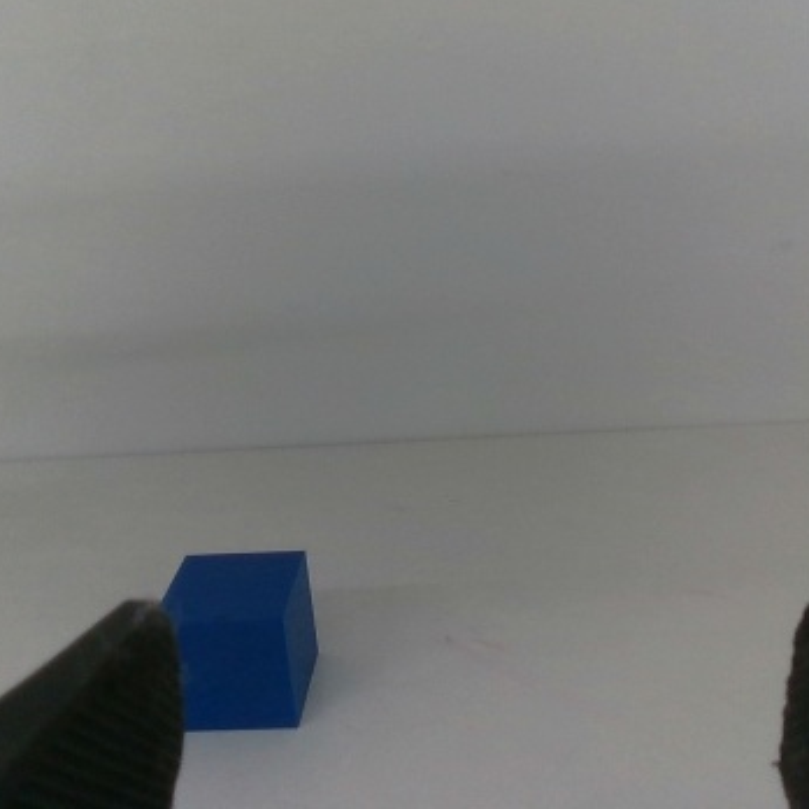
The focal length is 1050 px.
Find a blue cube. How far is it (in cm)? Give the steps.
Position in the image: (235, 600)
Endpoints: (236, 555), (246, 729)
Apparent size = √((246 - 236)² + (729 - 555)²) = 174 px
Real size ≈ 6.8 cm
Depth = focal length · real size / apparent size = 1050 · 6.8 / 174 = 41.0 cm
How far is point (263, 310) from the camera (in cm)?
65.2
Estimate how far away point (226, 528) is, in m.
0.579
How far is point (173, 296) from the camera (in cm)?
65.1
